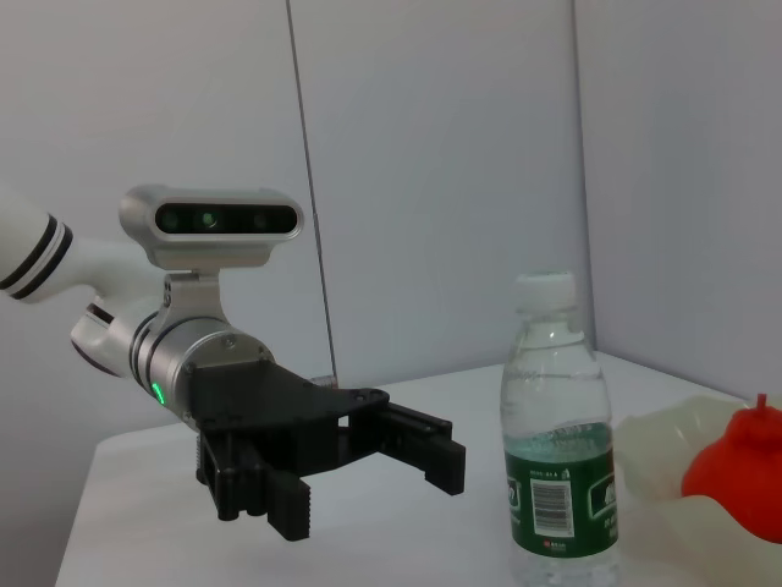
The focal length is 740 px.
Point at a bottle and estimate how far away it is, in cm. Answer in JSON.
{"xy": [556, 465], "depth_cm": 38.9}
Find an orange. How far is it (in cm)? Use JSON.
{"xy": [739, 471], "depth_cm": 43.9}
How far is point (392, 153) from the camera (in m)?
0.860
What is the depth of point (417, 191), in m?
0.875
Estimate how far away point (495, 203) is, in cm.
90.8
